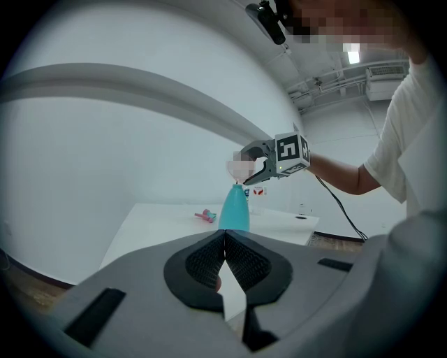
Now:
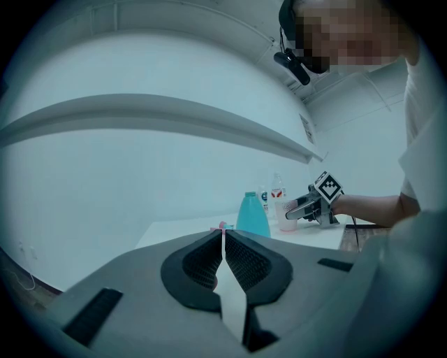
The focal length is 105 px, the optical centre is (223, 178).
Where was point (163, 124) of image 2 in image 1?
[159, 106]
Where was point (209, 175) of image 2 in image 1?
[197, 165]
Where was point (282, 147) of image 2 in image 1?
hidden
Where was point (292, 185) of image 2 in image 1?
[273, 187]
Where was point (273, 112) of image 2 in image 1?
[268, 116]
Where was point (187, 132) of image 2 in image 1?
[182, 119]
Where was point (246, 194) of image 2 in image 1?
[233, 187]
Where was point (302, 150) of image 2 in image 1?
hidden
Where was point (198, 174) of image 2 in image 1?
[186, 162]
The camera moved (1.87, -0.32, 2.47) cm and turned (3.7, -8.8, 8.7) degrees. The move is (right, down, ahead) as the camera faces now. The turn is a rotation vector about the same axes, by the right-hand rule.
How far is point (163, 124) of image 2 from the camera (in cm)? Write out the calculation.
In image 1: (159, 106)
Lens distortion: too large to triangulate
Depth ≈ 64.2 cm
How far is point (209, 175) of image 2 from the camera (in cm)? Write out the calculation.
In image 1: (197, 165)
Lens distortion: small
With the camera's turn undone = (197, 165) rotated by (-3.7, 8.8, -8.7) degrees = (213, 175)
Shift in x = 213 − 209 = 4 px, too small to triangulate
Depth ≈ 74.1 cm
